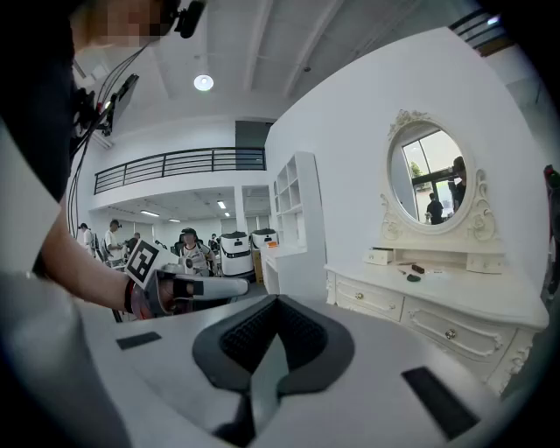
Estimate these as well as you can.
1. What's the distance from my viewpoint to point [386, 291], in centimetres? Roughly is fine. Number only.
40
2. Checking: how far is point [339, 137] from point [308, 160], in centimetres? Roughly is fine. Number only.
45
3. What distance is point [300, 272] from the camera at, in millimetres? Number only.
1323
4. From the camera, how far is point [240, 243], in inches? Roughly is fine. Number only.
95
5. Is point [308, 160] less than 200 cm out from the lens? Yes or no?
yes
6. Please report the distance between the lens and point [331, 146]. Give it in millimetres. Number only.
1144
